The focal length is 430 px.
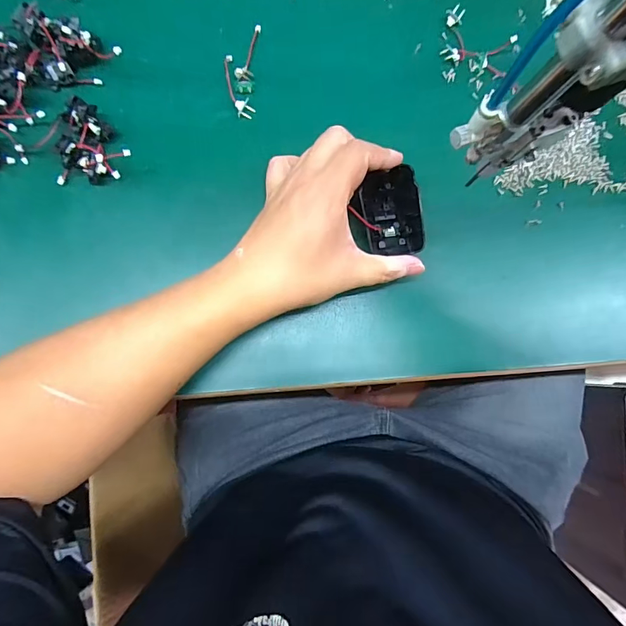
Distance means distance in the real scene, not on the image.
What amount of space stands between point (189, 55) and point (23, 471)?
338mm

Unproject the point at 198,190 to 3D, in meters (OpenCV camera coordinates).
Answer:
(-0.096, -0.102, 0.355)

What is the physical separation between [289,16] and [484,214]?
238 mm

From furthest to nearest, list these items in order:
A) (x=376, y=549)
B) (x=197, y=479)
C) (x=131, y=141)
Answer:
(x=197, y=479), (x=131, y=141), (x=376, y=549)

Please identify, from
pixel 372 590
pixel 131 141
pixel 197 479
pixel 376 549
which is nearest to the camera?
pixel 372 590

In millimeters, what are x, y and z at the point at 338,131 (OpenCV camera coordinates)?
(18, -130, 304)

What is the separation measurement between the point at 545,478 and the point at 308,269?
38.5 cm

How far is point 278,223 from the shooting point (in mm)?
290

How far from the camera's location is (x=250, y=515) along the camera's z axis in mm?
364

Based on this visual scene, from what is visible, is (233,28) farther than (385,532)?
Yes

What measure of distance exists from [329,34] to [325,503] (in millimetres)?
410

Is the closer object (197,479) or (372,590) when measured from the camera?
(372,590)

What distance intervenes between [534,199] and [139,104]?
0.34 meters

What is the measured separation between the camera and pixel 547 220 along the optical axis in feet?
1.21

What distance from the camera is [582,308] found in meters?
0.37

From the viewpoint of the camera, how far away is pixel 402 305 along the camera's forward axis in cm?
36.6

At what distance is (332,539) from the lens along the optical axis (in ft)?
1.09

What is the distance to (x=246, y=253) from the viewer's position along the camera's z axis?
11.60 inches

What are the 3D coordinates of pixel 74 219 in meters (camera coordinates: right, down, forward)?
(-0.192, -0.075, 0.342)

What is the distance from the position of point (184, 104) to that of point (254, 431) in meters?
0.36

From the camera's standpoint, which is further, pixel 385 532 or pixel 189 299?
pixel 385 532

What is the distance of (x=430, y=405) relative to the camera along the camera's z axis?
1.738 ft

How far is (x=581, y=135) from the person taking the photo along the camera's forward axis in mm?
373
